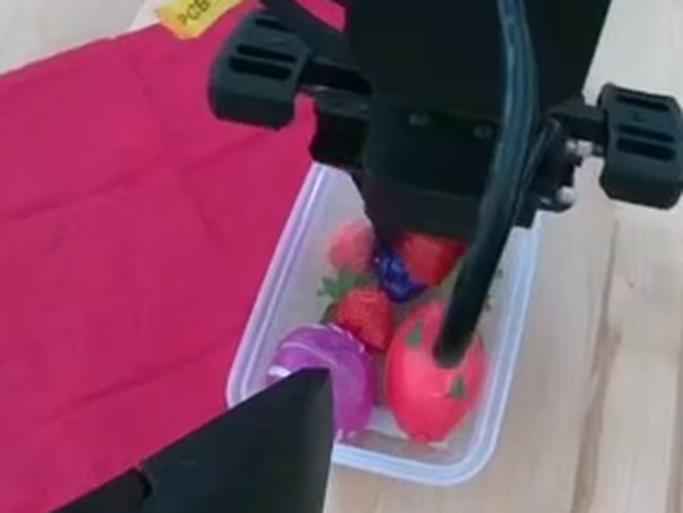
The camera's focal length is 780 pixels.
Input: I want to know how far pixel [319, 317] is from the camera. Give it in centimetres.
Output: Roughly 42.0 centimetres
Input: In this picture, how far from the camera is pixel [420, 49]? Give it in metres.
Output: Roughly 0.187 metres
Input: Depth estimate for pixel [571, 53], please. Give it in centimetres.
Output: Roughly 17.9 centimetres
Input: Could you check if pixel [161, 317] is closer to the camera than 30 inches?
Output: Yes
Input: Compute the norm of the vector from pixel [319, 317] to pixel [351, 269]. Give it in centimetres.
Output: Roughly 3.1 centimetres
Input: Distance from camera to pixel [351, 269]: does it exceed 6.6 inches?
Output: Yes
